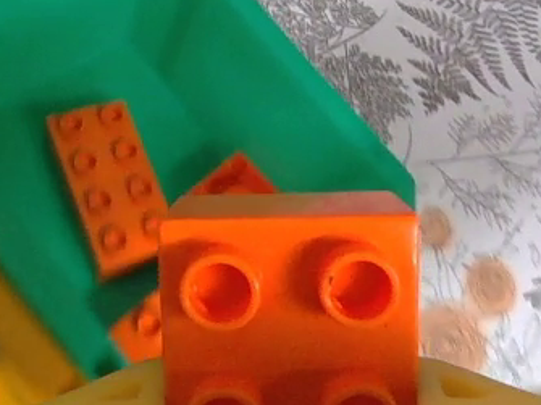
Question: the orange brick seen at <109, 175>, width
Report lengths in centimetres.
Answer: Close to 3.1 cm.

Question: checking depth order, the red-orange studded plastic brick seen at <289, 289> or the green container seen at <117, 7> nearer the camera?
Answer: Going with the red-orange studded plastic brick.

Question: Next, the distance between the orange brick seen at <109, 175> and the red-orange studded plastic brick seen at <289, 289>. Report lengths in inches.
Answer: Somewhere around 7.0 in.

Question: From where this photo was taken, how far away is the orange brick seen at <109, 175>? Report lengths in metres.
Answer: Somewhere near 0.238 m.

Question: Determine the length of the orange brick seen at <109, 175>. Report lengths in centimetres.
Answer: It's about 6.4 cm long.

